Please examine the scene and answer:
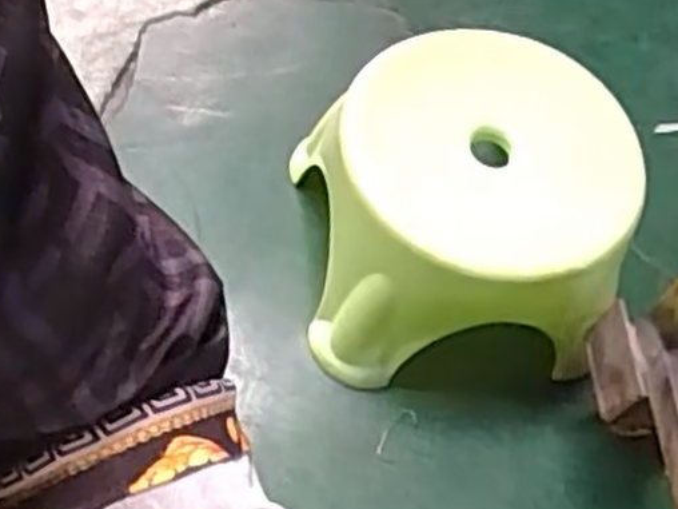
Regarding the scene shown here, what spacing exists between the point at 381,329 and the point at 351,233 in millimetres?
73

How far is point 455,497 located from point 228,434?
42.8 cm

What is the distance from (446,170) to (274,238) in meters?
0.18

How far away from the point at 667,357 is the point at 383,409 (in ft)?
0.70

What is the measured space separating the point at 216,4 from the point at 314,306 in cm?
31.1

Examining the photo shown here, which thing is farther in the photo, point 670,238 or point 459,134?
point 670,238

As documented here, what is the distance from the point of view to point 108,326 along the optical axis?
285mm

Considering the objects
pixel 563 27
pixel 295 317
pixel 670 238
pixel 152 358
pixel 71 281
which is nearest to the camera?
pixel 71 281

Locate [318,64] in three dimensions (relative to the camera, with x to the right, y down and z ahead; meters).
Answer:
(-0.019, -0.171, 0.886)

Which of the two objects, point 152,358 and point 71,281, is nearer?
point 71,281

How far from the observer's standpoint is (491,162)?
714 mm

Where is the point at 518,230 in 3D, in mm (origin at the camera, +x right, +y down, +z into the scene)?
(118, -16, 662)

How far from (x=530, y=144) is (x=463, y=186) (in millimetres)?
60

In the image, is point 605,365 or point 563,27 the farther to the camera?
point 563,27

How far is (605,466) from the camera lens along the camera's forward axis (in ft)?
2.46

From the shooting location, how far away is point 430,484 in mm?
717

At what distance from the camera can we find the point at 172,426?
30.5 centimetres

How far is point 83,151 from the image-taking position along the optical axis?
0.28 metres

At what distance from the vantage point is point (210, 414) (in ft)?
1.04

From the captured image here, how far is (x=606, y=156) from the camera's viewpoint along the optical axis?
0.69 metres

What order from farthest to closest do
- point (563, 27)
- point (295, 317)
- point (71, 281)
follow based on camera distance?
point (563, 27) > point (295, 317) > point (71, 281)

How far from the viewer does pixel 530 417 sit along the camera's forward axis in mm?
757

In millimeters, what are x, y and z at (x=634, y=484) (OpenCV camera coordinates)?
(217, 170, 746)
